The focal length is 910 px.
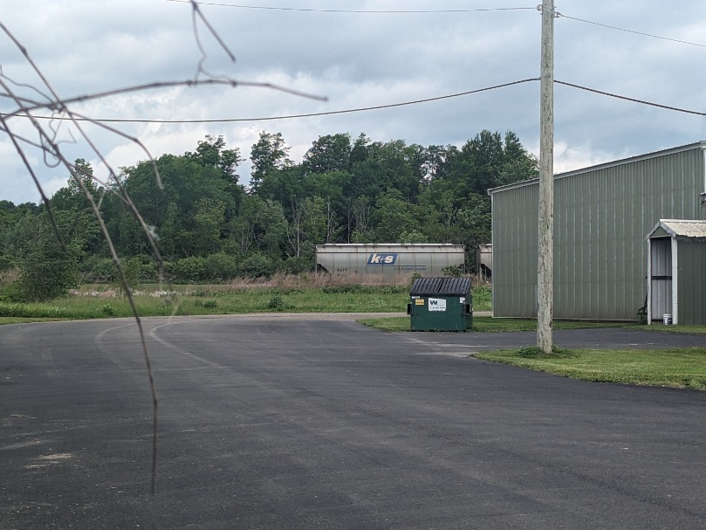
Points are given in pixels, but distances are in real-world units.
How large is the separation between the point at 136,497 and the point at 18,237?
2454 inches

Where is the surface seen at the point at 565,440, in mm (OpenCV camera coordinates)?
(1985, 1642, 8521)

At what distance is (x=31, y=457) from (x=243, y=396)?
13.8ft

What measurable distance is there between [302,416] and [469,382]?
14.5 feet

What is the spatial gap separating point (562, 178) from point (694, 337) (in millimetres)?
13784

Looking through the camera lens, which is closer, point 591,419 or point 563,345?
point 591,419

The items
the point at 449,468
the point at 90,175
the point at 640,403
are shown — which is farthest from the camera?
the point at 640,403

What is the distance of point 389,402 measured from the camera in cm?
1133

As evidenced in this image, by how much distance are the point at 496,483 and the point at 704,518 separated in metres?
1.51

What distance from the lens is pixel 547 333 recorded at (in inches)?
740

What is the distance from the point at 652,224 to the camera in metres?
31.7

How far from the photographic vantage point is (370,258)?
2647 inches

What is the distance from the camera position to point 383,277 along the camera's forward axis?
66.7 metres

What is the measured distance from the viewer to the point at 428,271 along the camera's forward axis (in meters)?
67.9

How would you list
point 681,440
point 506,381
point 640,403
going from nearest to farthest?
point 681,440 < point 640,403 < point 506,381

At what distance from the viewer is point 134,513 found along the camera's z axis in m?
6.00

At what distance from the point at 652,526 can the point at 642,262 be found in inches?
1086

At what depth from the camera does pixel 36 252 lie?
50656 millimetres

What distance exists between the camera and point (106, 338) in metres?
25.0

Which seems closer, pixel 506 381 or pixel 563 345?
pixel 506 381

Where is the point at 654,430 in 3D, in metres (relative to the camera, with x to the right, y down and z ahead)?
(3.04, 1.66, 9.17)

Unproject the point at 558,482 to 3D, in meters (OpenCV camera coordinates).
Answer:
(1.51, 1.60, 6.71)

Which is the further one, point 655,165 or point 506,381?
point 655,165
